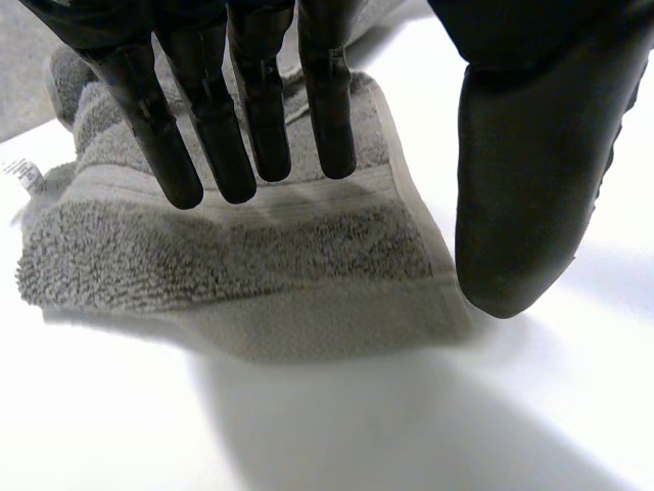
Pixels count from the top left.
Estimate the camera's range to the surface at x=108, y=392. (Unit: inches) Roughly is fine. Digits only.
6
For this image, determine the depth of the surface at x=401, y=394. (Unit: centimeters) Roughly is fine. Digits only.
13
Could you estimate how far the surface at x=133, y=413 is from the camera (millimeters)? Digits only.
148
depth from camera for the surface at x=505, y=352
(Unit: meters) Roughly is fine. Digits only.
0.14
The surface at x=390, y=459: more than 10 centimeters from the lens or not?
Yep.
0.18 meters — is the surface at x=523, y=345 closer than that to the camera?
Yep.
